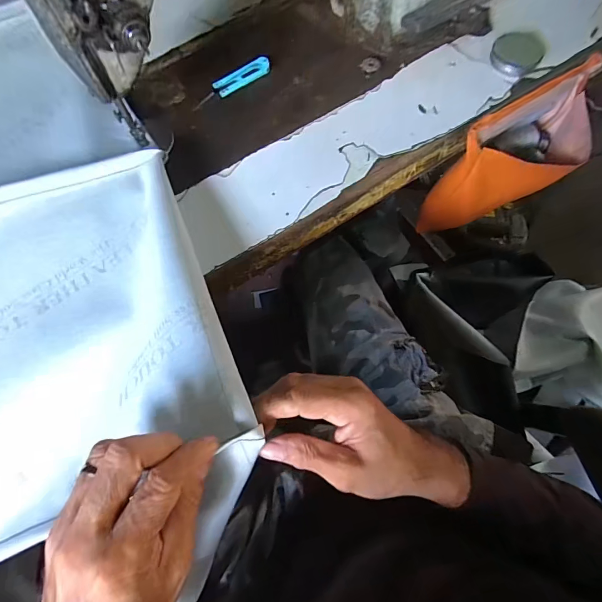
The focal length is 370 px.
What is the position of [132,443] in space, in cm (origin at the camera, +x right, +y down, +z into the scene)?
(-9.5, 8.0, 21.0)

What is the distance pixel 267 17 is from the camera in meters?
0.463

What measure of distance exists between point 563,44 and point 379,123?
260 millimetres

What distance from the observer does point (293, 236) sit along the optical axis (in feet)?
1.242

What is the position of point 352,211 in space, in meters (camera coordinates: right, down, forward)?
(0.055, -0.096, 0.401)

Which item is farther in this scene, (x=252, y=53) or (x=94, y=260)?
(x=252, y=53)

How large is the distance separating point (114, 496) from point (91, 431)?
5.55 inches

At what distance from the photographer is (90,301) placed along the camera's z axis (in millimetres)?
343

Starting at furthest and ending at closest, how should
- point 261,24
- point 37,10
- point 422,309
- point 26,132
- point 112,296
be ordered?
point 422,309 > point 261,24 > point 26,132 > point 112,296 > point 37,10

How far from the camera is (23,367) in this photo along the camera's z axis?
0.329 metres

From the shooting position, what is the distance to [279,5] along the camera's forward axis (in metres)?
0.474

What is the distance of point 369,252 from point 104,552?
509 mm

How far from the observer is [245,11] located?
0.472m

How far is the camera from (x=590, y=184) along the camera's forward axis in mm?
1169

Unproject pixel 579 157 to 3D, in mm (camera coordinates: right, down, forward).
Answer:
(344, -177, 461)

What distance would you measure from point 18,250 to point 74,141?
0.483ft

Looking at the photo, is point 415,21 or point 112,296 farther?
point 415,21

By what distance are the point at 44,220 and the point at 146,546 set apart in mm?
309

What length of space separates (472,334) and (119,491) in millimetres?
757

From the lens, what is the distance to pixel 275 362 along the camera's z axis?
45.46 inches

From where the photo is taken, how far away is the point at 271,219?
369mm

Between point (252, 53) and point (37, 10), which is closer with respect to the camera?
point (37, 10)

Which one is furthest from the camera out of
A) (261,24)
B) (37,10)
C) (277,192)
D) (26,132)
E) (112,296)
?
(261,24)
